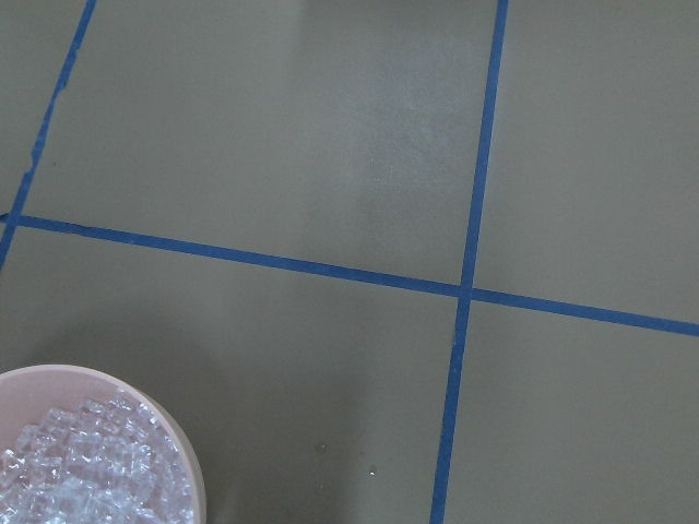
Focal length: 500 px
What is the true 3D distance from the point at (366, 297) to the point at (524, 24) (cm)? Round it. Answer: roughly 31 cm
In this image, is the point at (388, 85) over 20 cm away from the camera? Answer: yes
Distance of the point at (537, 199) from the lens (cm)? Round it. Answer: roughly 44 cm
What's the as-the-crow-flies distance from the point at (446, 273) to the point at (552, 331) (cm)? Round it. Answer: roughly 10 cm
